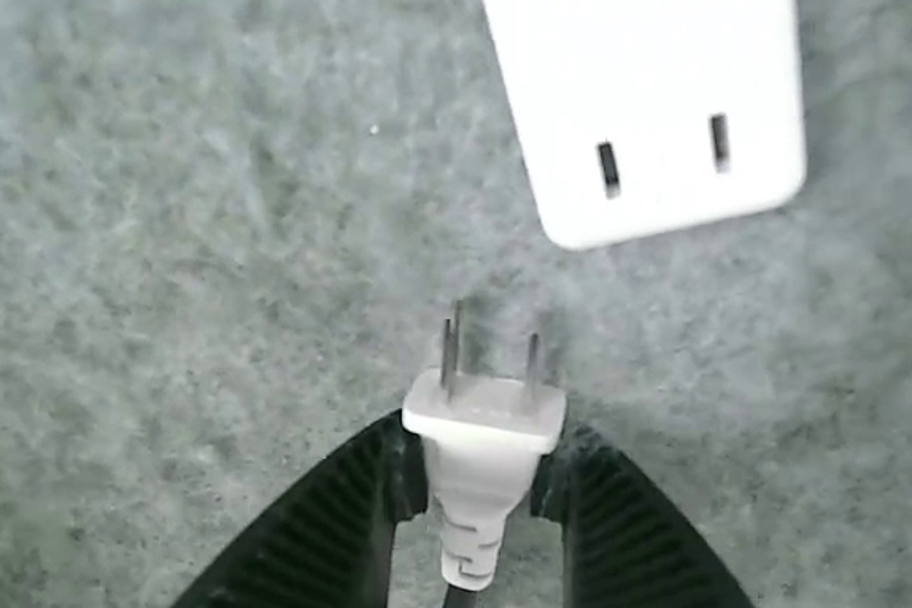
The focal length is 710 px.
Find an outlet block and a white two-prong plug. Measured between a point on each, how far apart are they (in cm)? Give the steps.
Outlet block: pixel (645, 81), depth ~ 7.4 cm
White two-prong plug: pixel (483, 416), depth ~ 10.9 cm
Gap across the image ~ 4.4 cm
Depth gap = 10.9 - 7.4 = 3.5 cm
Total distance = sqrt(gap across the image**2 + depth gap**2) = sqrt(4.4**2 + 3.5**2) = 5.6 cm
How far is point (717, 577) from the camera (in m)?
0.09
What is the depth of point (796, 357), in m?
0.11
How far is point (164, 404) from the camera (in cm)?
12.4
